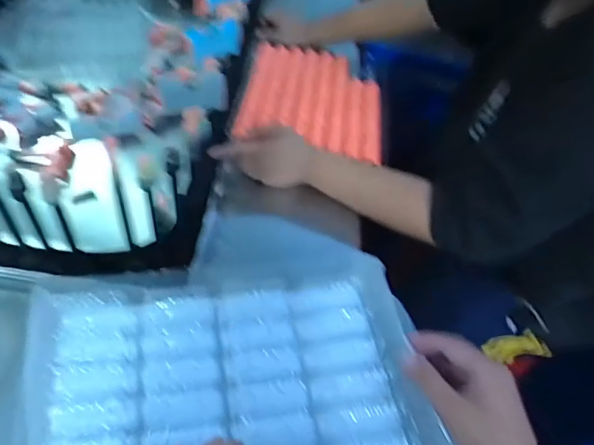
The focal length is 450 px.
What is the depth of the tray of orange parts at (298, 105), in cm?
89.1
